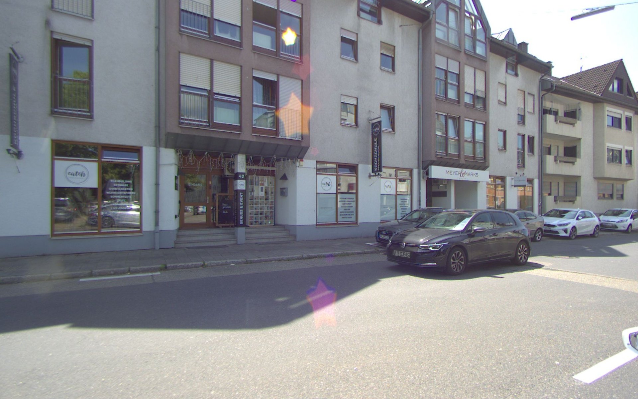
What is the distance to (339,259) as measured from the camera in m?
8.94

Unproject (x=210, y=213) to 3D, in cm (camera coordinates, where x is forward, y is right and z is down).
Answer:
(1521, -515, 52)

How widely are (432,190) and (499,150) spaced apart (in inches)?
225

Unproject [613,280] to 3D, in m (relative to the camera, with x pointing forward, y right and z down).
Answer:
(6.45, 5.76, 1.48)

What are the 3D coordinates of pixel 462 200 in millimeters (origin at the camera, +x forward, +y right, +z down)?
(19823, 8557, -77)

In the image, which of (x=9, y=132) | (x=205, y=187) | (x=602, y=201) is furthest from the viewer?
(x=602, y=201)

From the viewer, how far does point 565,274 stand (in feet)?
23.0

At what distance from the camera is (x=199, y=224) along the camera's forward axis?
476 inches

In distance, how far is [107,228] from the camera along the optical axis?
9719 mm

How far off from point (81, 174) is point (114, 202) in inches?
44.2

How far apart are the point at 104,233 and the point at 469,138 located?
17.4 meters

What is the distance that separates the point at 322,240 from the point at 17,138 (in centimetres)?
927

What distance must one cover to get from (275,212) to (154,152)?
17.2ft

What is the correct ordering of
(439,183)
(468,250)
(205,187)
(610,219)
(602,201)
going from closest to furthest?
(468,250) → (205,187) → (439,183) → (610,219) → (602,201)

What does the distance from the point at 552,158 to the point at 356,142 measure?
17.5 m

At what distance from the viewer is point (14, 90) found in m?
8.51

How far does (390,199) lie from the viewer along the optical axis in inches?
625

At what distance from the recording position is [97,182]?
9.59 meters

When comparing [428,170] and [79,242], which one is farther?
[428,170]

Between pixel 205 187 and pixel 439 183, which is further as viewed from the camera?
pixel 439 183

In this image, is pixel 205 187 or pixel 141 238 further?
pixel 205 187

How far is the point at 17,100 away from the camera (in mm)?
8560

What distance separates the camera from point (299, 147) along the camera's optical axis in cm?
1270
